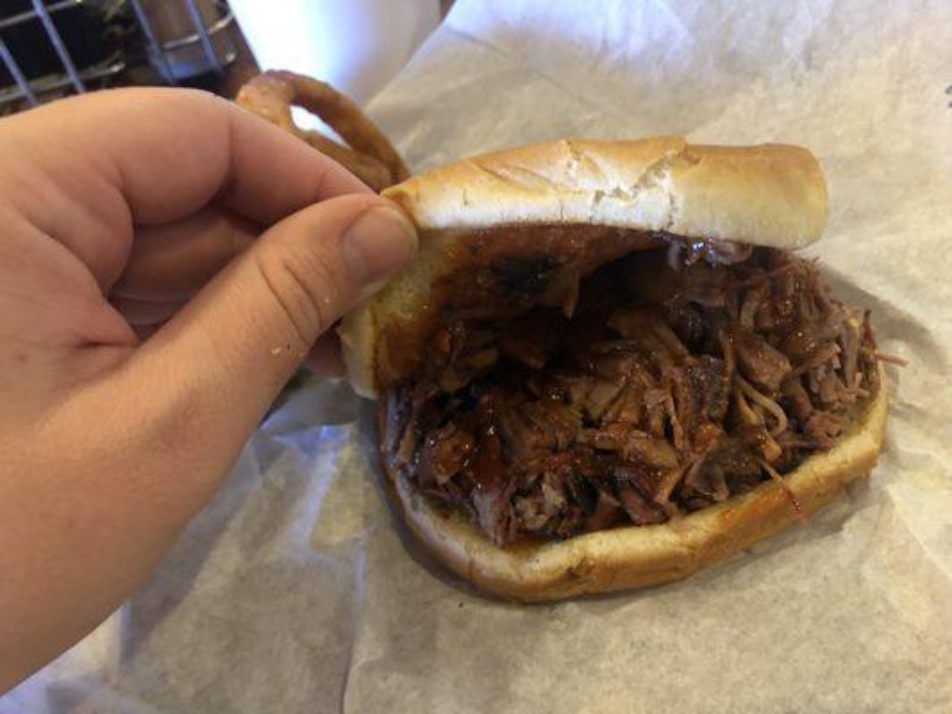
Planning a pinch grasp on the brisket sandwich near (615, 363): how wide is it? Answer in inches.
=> around 4 in
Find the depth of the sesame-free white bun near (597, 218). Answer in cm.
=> around 27 cm
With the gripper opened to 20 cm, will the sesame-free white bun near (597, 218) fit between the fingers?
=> yes
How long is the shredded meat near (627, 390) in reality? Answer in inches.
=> around 4 in
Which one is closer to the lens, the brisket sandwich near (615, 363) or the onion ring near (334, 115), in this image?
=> the brisket sandwich
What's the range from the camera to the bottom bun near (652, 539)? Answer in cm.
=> around 29 cm
